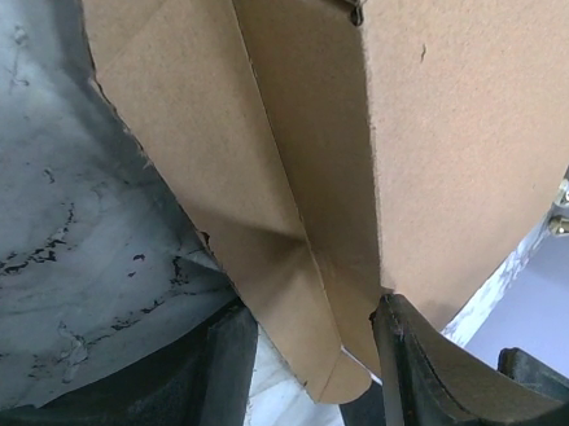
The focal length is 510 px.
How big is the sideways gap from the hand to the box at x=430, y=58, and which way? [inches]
Right: 0.9in
